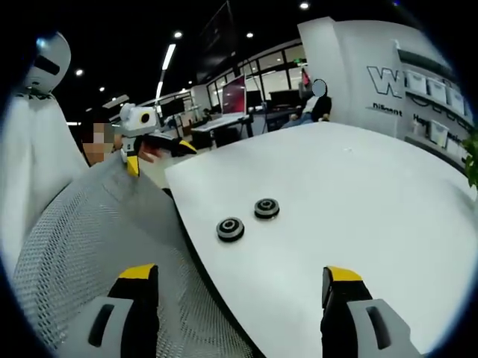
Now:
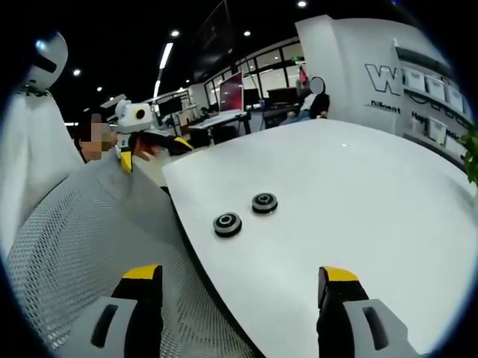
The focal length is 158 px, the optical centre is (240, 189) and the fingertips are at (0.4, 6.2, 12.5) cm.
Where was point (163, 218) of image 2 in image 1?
[166, 221]
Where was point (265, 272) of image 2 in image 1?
[267, 276]
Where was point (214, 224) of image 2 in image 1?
[217, 229]
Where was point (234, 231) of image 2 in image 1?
[236, 236]
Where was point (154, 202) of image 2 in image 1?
[157, 204]
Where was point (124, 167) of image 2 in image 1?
[130, 171]
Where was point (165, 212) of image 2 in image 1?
[168, 215]
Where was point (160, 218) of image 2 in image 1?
[163, 221]
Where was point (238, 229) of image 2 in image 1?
[241, 234]
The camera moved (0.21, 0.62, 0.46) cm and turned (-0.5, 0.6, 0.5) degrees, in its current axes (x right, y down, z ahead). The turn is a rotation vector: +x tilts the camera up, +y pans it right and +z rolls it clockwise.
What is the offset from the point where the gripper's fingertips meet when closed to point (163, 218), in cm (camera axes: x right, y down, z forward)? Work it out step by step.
In image 1: (166, 221)
Lens distortion: small
Without the rotation = (166, 221) rotated by (0.5, -0.6, -0.5) degrees = (164, 220)
Disparity in y = 220 − 218 = 2 px, too small to triangulate
Estimated depth ≈ 26.6 cm
Right of the camera ≈ -14.5 cm
Down from the camera ≈ 5.5 cm
From the fingertips = (right, down, depth) − fingertips = (-14.5, 5.5, 26.6) − (0.4, 6.2, 12.5) = (-14.9, -0.7, 14.1) cm
Between the fingers? no
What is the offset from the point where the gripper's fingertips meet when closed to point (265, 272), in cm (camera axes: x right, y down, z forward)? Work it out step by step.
In image 1: (267, 276)
Lens distortion: too large to triangulate
Estimated depth ≈ 16.7 cm
Right of the camera ≈ 2.9 cm
Down from the camera ≈ 9.9 cm
From the fingertips = (right, down, depth) − fingertips = (2.9, 9.9, 16.7) − (0.4, 6.2, 12.5) = (2.5, 3.7, 4.2) cm
Between the fingers? no
